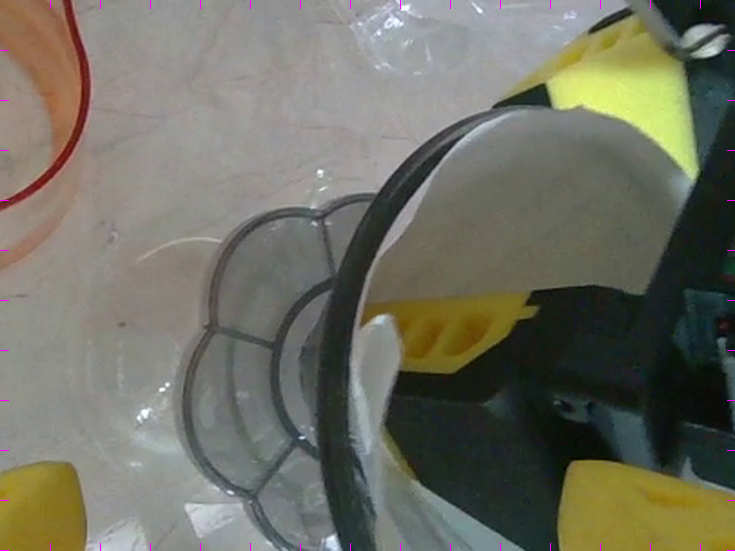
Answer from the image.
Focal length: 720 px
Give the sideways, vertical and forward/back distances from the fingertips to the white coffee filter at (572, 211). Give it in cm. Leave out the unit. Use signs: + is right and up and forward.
5.2, 1.2, 6.5

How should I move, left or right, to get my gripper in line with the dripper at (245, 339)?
left

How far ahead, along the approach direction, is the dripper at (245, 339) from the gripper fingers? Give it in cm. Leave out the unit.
7.9

